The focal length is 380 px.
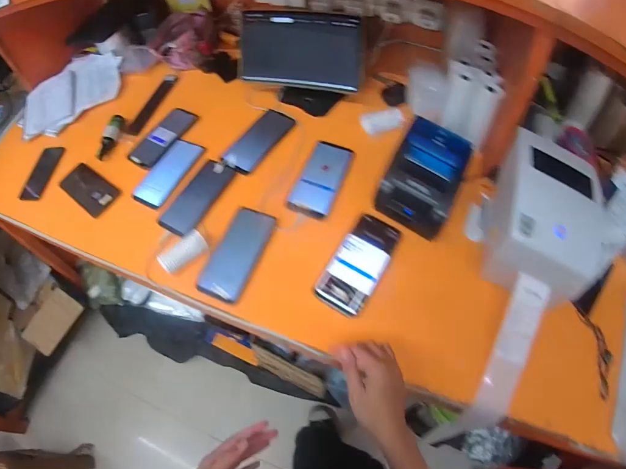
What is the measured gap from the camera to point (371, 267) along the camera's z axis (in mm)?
588

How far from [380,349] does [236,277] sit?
262 mm

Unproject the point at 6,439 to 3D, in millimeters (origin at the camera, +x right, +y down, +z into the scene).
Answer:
(-1285, 906, 1054)

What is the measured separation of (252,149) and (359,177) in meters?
0.211

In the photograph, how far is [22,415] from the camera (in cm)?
108.3

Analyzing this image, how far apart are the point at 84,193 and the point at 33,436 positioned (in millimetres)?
1278

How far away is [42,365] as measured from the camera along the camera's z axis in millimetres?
1141

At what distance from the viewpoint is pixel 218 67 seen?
86.2 centimetres

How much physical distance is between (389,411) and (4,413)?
150.4 cm

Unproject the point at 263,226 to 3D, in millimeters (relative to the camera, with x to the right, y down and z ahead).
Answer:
(-84, -13, 635)

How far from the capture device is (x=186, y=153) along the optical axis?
71.8 centimetres

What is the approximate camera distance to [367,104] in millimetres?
771

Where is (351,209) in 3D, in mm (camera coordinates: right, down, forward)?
(66, -43, 643)

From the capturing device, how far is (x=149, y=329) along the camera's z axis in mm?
1209

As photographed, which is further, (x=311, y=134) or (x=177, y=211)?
(x=311, y=134)

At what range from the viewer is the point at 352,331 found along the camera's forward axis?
54.6cm

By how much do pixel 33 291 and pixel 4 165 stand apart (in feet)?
1.956

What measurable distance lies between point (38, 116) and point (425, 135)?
958 millimetres

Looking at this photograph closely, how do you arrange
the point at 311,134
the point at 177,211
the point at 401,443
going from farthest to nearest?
the point at 311,134, the point at 177,211, the point at 401,443

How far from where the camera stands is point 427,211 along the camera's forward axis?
594 mm

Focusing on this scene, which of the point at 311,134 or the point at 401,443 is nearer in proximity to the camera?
the point at 401,443

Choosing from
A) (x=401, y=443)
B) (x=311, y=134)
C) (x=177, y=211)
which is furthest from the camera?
(x=311, y=134)
